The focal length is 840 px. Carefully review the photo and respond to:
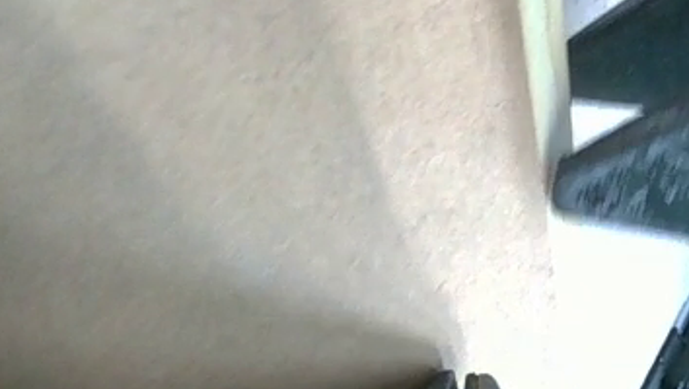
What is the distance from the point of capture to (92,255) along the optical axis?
0.089 metres

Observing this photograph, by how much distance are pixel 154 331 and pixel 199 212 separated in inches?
0.57

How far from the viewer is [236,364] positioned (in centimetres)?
11.2

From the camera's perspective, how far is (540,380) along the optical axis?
207 mm

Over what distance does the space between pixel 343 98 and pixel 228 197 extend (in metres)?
0.022

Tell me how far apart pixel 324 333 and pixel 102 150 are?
0.050m

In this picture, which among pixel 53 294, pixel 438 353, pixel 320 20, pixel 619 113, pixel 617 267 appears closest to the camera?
pixel 53 294

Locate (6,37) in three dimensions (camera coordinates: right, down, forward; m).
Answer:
(-0.028, -0.013, 0.077)

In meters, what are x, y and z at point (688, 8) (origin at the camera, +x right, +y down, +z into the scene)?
(0.066, -0.036, 0.159)

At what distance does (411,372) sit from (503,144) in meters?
0.045

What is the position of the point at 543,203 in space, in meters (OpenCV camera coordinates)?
(0.042, 0.002, 0.175)

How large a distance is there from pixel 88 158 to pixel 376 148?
0.157ft

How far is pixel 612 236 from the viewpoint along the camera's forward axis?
0.765 ft

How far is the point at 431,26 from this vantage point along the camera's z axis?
12.8 cm

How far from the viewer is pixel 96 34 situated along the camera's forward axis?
0.273 feet

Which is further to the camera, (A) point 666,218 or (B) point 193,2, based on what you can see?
(A) point 666,218

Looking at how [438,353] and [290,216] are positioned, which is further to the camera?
[438,353]

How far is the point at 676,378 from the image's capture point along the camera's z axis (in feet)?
1.203

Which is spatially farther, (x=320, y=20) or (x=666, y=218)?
(x=666, y=218)

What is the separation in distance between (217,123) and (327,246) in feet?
0.096

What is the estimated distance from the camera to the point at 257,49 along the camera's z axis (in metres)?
0.100

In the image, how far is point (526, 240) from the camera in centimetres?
17.6

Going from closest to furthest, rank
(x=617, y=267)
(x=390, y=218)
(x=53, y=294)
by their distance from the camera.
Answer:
(x=53, y=294), (x=390, y=218), (x=617, y=267)
